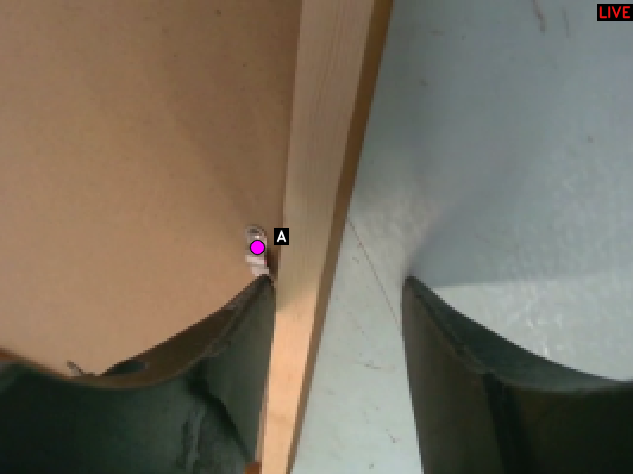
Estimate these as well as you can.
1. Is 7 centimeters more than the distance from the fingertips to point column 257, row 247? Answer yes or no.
Yes.
